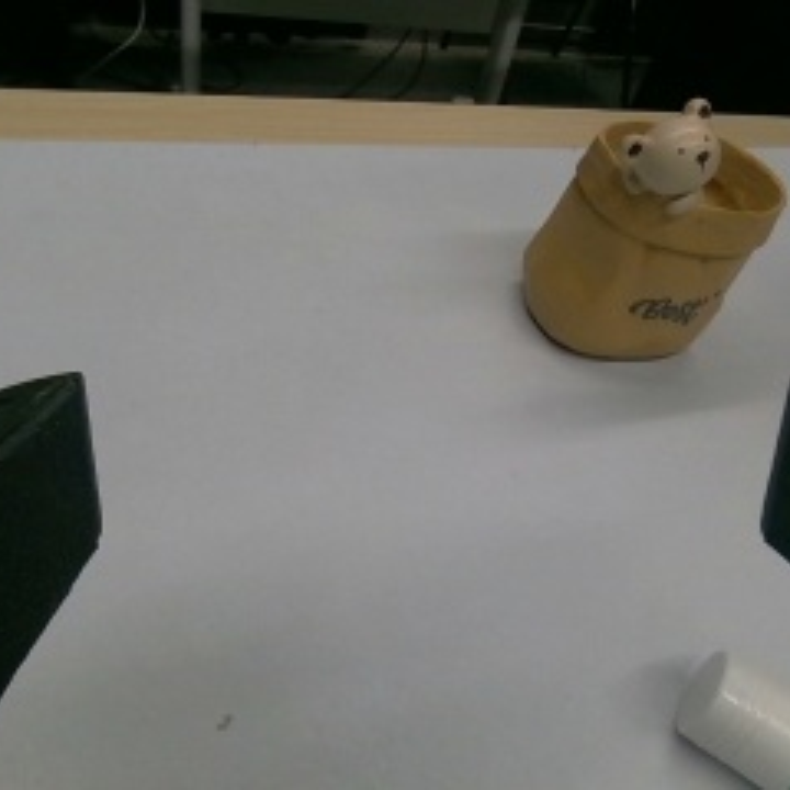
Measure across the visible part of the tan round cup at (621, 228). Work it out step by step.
True span ≈ 7.7 cm
Opposite edges: (564, 193), (726, 293)
Span in pixels = √((726 - 564)² + (293 - 193)²) = 190 px
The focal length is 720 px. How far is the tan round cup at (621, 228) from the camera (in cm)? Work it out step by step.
Depth = focal length × true span / span in pixels = 720 × 7.7 / 190 = 29.2 cm
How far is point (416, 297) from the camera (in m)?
0.313
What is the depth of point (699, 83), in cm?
132.1
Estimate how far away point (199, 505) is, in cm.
22.1
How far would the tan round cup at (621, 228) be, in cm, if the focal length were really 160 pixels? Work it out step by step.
Depth = focal length × true span / span in pixels = 160 × 7.7 / 190 = 6.5 cm
